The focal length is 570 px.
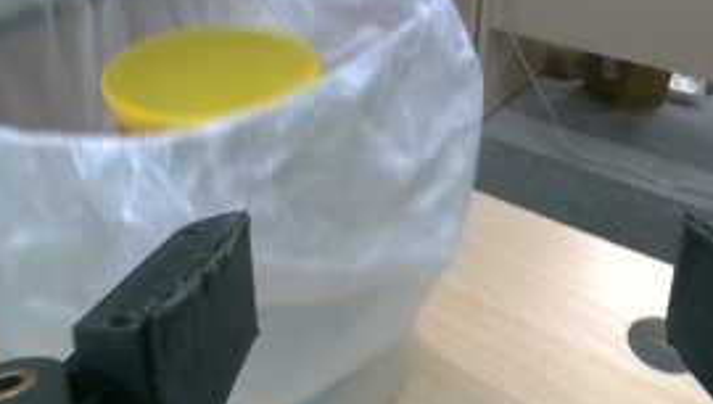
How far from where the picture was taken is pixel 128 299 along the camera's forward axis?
0.07 m

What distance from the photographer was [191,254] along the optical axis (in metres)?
0.08

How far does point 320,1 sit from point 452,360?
0.24 m

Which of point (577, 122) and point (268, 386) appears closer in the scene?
point (268, 386)

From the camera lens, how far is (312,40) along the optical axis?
30.5cm

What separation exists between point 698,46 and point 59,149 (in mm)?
1484

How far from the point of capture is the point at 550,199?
146.1 centimetres

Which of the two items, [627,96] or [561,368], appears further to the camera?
[627,96]

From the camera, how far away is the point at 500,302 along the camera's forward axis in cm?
41.5

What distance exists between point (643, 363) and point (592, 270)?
0.286 feet

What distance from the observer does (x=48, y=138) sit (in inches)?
6.11

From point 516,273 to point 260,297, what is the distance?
301 millimetres

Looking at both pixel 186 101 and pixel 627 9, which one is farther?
pixel 627 9

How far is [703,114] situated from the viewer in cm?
173.5

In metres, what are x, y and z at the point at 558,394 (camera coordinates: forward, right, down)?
(0.354, 0.129, 0.123)

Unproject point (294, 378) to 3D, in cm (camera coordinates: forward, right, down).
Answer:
(21.4, -2.2, 6.5)

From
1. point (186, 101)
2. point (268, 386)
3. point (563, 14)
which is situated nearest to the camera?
point (186, 101)

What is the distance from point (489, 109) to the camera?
5.913 ft

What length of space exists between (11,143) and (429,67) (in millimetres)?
136

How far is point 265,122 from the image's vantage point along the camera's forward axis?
0.16 m

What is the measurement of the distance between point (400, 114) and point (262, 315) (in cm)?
8.2

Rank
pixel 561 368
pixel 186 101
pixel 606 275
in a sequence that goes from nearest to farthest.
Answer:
pixel 186 101
pixel 561 368
pixel 606 275

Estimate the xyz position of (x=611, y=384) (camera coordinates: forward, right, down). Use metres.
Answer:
(0.356, 0.165, 0.118)
